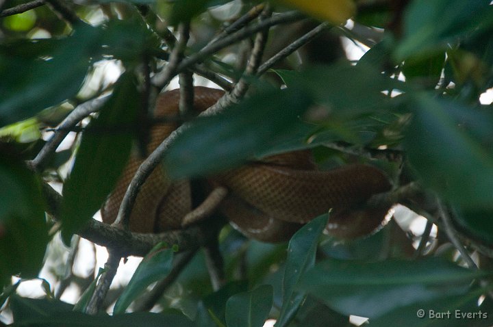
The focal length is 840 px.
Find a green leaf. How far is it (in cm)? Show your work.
Location: (385, 283)
Opposite edges: (298, 287), (489, 273)
Size in pixels = √((489 − 298)² + (287 − 273)²) = 192 px
True size ≈ 16.0 cm
Depth = focal length × true size / size in pixels = 840 × 16.0 / 192 = 70.0 cm
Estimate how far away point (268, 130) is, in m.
0.599
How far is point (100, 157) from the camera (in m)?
0.715
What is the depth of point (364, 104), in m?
0.575
